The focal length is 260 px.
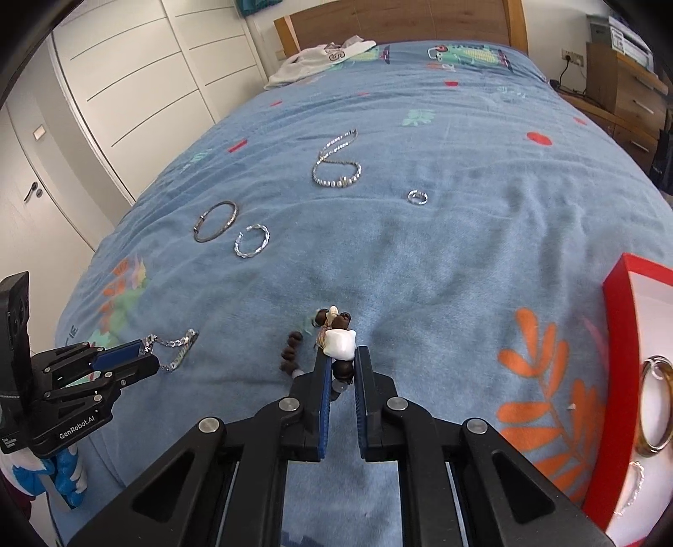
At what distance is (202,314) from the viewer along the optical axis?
216mm

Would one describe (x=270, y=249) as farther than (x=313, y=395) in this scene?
Yes

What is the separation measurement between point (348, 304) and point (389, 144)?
0.781 feet

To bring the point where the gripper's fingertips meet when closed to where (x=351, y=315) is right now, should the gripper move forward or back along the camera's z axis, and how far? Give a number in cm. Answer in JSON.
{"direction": "forward", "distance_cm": 3.8}

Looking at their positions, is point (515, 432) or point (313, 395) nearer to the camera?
point (313, 395)

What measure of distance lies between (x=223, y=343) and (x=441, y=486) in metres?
0.188

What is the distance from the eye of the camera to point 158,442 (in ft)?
0.486

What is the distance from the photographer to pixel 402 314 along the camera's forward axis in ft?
0.517

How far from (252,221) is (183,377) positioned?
175 millimetres

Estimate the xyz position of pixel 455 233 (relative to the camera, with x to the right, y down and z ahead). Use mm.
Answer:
(87, -41, 184)

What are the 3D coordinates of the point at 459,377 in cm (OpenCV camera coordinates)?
(6.4, 5.0, 12.7)

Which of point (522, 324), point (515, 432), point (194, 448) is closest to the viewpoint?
point (194, 448)

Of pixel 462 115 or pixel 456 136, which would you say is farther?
pixel 462 115

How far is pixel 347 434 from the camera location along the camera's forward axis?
0.416 feet

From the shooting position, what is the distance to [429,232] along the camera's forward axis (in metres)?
0.190

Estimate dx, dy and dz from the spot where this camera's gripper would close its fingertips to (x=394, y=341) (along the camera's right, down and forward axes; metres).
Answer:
(0.030, -0.005, 0.020)

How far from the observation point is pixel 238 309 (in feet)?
0.661

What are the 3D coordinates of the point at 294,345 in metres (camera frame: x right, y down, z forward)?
(-0.032, 0.039, 0.167)

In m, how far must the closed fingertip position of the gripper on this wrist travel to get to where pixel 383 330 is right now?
0.036

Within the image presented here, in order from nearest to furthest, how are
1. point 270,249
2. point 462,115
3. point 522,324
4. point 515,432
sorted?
point 515,432
point 522,324
point 270,249
point 462,115

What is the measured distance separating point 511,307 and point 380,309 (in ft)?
0.285

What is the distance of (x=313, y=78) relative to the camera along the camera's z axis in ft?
2.853

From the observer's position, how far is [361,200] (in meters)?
0.233

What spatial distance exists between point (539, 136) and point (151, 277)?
0.598m

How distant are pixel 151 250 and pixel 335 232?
0.298 m

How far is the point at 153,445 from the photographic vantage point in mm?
146

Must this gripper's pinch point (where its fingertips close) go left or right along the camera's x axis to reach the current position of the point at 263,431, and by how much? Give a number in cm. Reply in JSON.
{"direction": "left", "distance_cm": 2.3}
